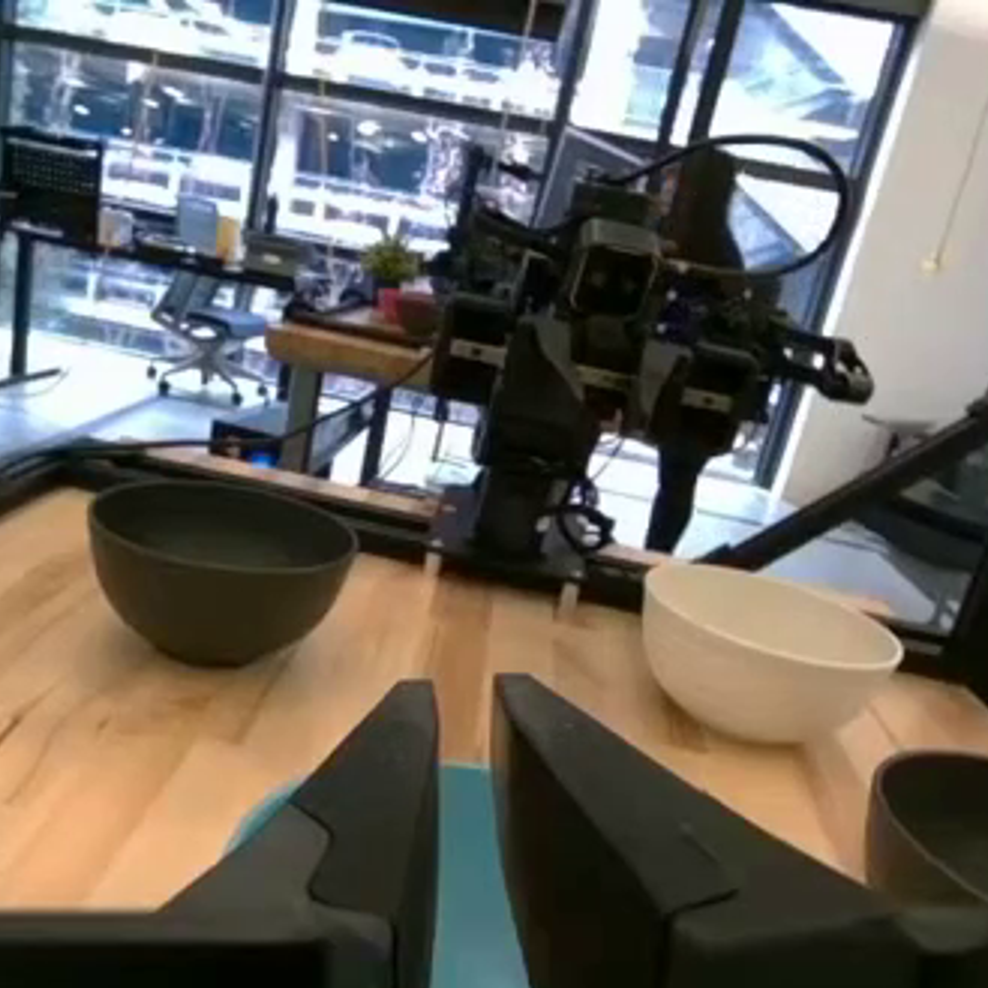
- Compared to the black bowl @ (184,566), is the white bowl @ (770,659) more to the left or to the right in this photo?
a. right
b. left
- a
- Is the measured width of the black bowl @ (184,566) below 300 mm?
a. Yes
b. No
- a
